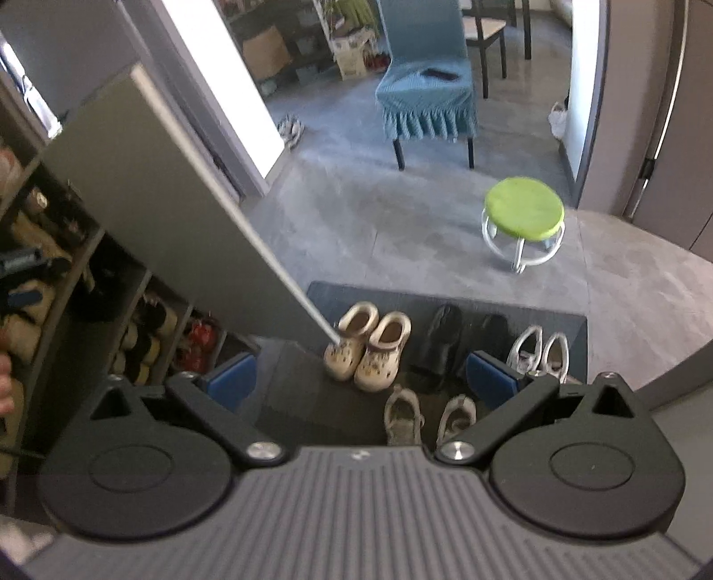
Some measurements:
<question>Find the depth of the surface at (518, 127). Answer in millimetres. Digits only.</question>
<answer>1474</answer>
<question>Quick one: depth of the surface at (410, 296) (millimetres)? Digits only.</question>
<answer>1104</answer>
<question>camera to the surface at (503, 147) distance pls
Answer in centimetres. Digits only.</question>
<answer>141.3</answer>
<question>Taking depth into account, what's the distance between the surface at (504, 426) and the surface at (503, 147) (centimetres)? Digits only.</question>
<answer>166.7</answer>
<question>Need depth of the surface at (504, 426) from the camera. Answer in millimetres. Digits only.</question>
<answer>66</answer>
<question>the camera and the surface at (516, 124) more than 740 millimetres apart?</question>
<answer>yes</answer>
